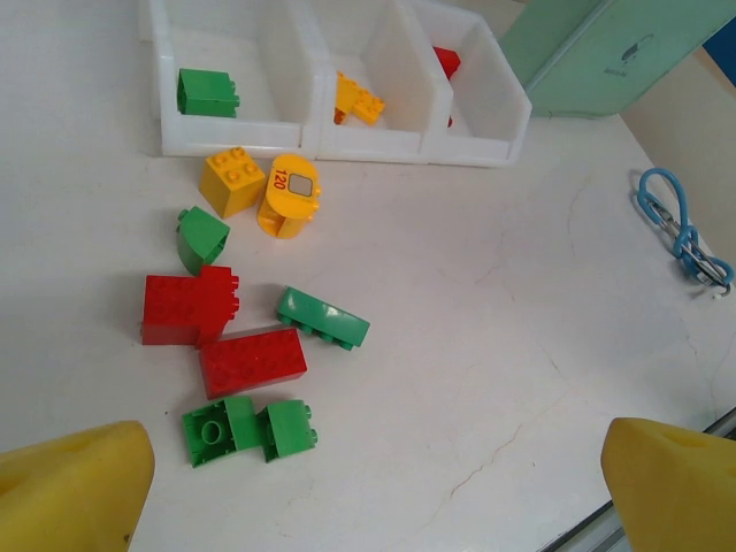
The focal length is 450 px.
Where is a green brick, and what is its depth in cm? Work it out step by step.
Position in the image: (303, 311)
Edge pixels: (281, 302), (363, 338)
Size in pixels = √((363 − 281)² + (338 − 302)²) = 90 px
Real size ≈ 6.5 cm
Depth = focal length × real size / size in pixels = 450 × 6.5 / 90 = 32.5 cm
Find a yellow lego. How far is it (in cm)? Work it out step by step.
Position in the image: (234, 181)
Edge pixels: (211, 156), (250, 206)
Size in pixels = √((250 − 211)² + (206 − 156)²) = 63 px
Real size ≈ 4.7 cm
Depth = focal length × real size / size in pixels = 450 × 4.7 / 63 = 33.6 cm
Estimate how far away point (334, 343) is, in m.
0.34
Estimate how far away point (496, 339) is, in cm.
41.3
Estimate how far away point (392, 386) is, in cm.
34.7
